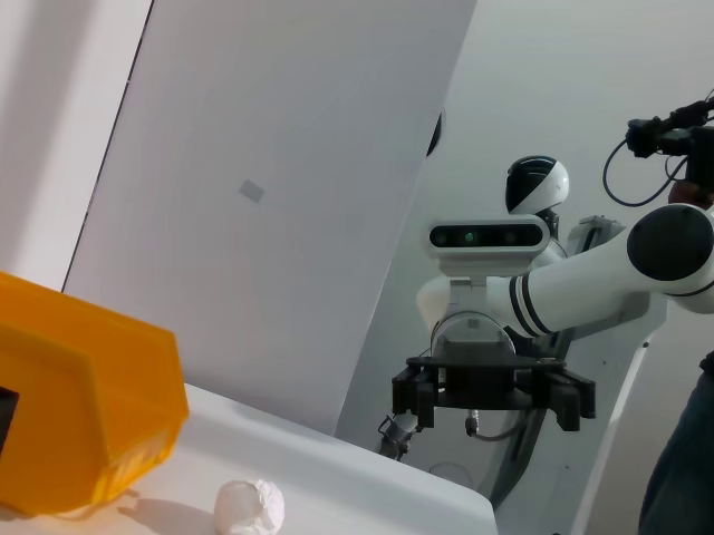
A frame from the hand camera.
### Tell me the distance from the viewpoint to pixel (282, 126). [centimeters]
87.9 centimeters

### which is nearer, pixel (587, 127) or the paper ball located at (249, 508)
the paper ball located at (249, 508)

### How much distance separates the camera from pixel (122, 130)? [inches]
35.0 inches

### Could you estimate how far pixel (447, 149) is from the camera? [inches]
93.9 inches

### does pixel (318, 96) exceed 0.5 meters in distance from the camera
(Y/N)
Y

